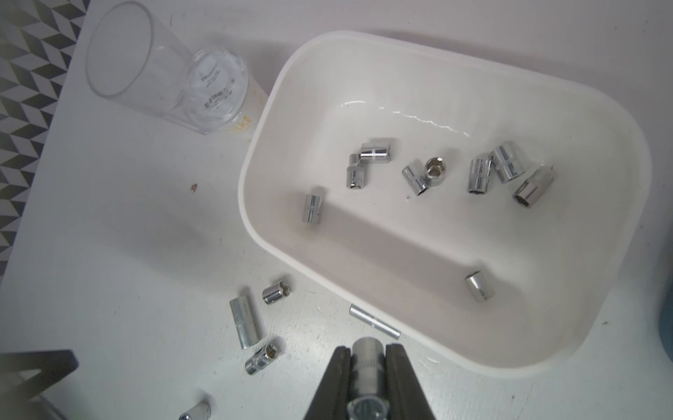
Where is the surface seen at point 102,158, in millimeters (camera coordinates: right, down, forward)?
(-353, -80, 338)

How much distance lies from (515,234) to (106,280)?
0.476 metres

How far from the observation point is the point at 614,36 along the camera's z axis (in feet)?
0.614

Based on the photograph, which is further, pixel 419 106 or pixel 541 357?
pixel 419 106

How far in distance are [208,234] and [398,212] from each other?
0.216 m

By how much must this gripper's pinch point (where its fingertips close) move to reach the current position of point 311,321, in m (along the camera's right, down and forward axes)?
(-0.040, 0.044, 0.135)

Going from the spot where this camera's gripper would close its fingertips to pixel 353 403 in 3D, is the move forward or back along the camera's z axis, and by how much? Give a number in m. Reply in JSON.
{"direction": "back", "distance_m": 0.026}

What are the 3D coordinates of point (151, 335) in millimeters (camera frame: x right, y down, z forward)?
(-236, 133, 281)

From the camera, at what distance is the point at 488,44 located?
0.692 ft

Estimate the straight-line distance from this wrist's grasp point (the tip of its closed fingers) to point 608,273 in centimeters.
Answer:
13.2

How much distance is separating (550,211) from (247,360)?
0.294 meters

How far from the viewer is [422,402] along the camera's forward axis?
0.062 metres

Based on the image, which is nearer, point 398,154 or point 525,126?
point 525,126

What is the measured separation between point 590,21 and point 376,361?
11.61 inches

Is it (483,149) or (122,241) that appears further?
(122,241)

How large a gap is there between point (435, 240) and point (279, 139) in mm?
160

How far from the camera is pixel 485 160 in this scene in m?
0.191

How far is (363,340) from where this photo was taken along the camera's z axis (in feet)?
0.296

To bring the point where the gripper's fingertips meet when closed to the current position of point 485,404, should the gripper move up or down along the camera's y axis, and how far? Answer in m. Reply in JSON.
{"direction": "down", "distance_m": 0.087}

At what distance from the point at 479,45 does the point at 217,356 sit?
389 millimetres

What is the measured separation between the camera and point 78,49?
381mm

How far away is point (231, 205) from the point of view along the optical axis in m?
0.265

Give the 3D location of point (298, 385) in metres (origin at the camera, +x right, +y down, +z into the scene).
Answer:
(-0.047, 0.152, 0.227)

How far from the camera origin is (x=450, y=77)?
0.538 feet

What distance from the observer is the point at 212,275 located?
0.265 m

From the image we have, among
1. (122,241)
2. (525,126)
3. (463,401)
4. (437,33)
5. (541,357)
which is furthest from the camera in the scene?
(122,241)

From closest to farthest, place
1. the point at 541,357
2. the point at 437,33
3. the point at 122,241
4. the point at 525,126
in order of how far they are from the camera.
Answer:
the point at 541,357, the point at 525,126, the point at 437,33, the point at 122,241
